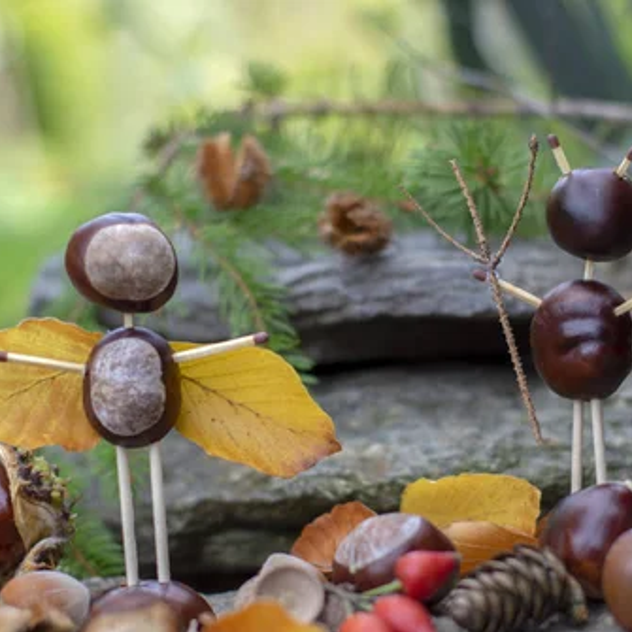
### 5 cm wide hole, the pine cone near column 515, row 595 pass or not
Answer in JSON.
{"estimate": true}

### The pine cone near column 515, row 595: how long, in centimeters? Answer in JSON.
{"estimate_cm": 3.7}

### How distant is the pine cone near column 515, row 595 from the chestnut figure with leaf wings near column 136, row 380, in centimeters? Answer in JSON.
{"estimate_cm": 12.2}

